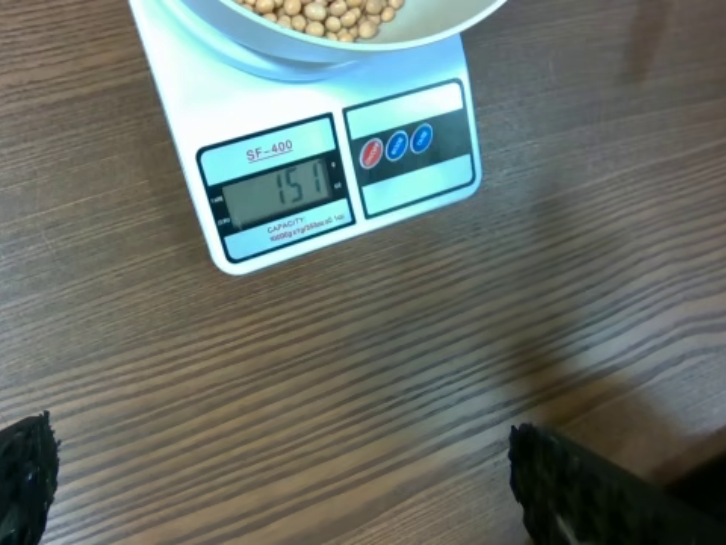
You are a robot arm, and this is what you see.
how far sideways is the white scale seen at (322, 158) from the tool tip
13 mm right
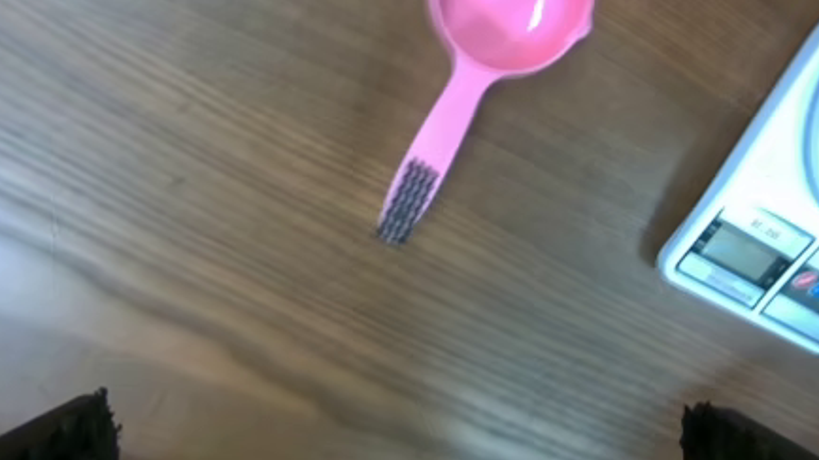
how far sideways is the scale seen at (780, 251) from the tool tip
212 mm right
